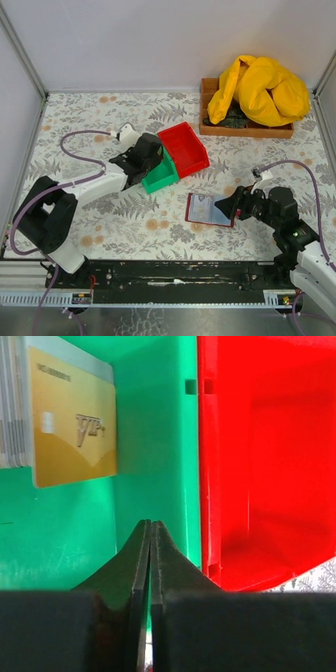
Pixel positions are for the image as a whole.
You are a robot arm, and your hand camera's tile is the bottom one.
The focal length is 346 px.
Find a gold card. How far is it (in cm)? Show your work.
Location: (74, 431)
Endpoints: (70, 364), (76, 480)
Size in the image = √((76 - 70)² + (480 - 364)²) = 116 px
Physical size ≈ 5.3 cm
Distance = focal length · physical size / size in the image = 346 · 5.3 / 116 = 15.8 cm
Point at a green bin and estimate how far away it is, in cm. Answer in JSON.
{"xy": [15, 528], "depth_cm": 19.6}
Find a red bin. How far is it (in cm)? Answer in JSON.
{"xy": [272, 447], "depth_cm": 26.7}
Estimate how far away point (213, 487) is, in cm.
16.7
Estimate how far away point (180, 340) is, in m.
0.150
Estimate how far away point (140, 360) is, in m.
0.176
